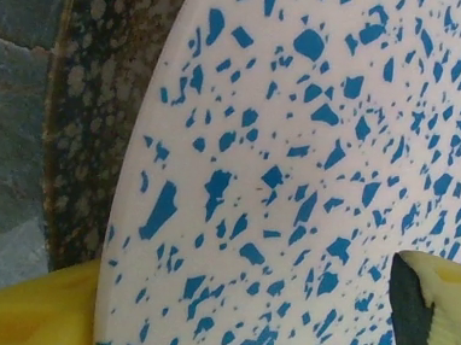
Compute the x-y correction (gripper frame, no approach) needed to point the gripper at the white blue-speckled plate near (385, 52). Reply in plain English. The offset is 28 mm right and 34 mm up.
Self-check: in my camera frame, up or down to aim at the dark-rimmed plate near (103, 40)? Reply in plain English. Should be up.
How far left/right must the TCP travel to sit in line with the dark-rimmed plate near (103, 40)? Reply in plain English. My estimate is 27 mm left.
